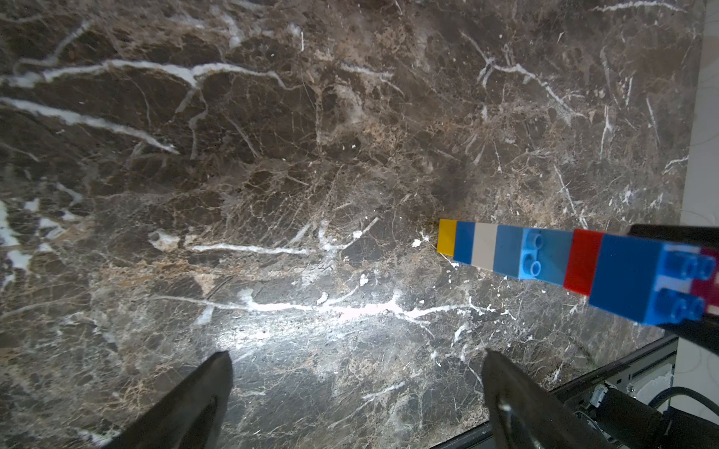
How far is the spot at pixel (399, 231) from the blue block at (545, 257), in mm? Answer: In the real scene, the spot at pixel (399, 231) and the blue block at (545, 257) are separated by 113 mm, point to point.
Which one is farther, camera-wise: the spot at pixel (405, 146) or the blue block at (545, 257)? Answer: Comparing how far the spot at pixel (405, 146) and the blue block at (545, 257) are from the camera, the farther is the spot at pixel (405, 146).
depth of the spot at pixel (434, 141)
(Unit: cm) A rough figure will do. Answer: The distance from the camera to the spot at pixel (434, 141) is 24 cm.
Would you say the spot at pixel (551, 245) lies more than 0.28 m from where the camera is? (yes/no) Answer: No.
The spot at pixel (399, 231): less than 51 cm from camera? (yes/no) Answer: Yes.
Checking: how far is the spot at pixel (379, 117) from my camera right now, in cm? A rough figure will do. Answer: Relative to the camera, the spot at pixel (379, 117) sits at a depth of 22 cm.
